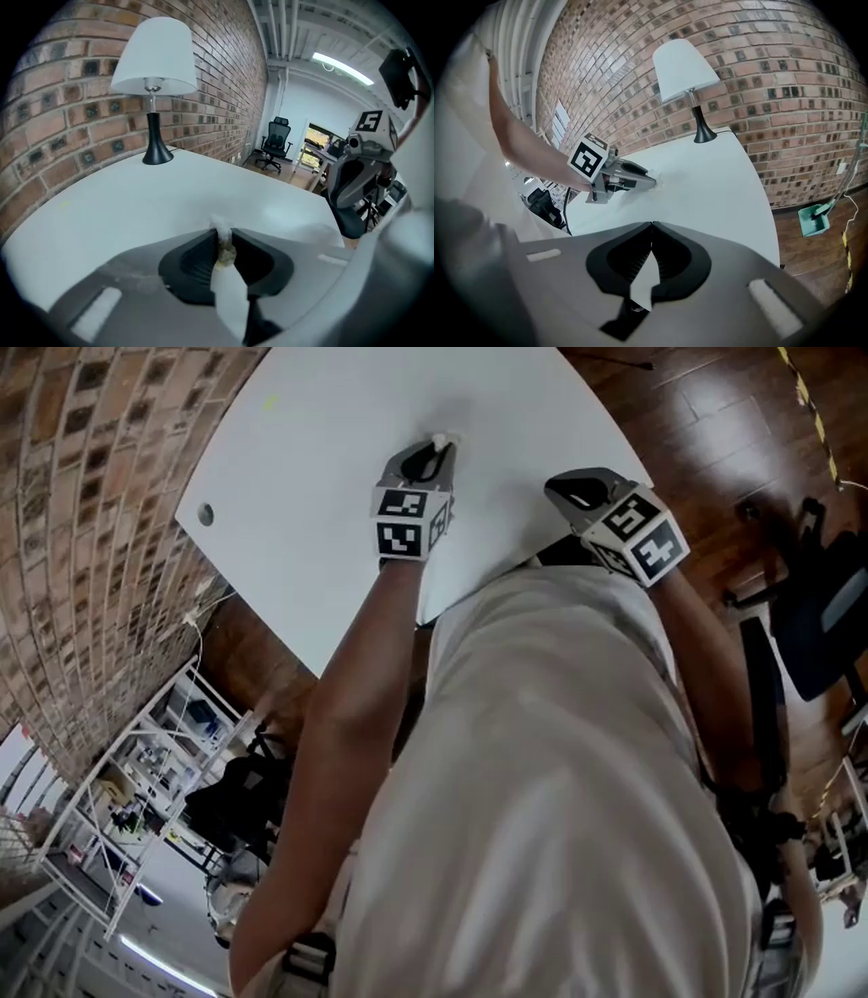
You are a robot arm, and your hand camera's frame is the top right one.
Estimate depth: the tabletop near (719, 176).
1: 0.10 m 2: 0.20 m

2: 0.20 m

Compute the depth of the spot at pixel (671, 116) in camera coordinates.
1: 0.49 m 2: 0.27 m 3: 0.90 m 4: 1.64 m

1: 0.49 m

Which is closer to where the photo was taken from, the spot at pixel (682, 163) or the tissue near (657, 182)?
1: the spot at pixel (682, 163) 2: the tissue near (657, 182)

2: the tissue near (657, 182)

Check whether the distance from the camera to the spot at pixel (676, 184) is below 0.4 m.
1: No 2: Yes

2: Yes

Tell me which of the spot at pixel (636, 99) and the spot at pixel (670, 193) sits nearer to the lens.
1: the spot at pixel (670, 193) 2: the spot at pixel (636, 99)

1: the spot at pixel (670, 193)

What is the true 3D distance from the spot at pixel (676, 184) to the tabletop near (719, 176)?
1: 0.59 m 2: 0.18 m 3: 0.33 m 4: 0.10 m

4: 0.10 m

